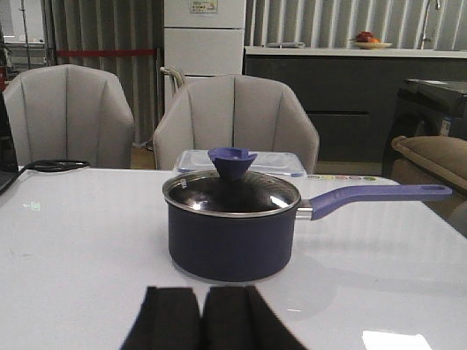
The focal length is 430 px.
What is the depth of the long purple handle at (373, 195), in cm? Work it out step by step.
Real span ≈ 15.6 cm
Endpoints: (311, 206), (441, 185)
Span in the image = sqrt((441 - 311)^2 + (206 - 185)^2) = 132 px
Distance from the camera = focal length * real span / span in the image = 430 * 15.6 / 132 = 50.8 cm
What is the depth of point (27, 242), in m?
0.599
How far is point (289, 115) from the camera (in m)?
1.280
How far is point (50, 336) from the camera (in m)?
0.416
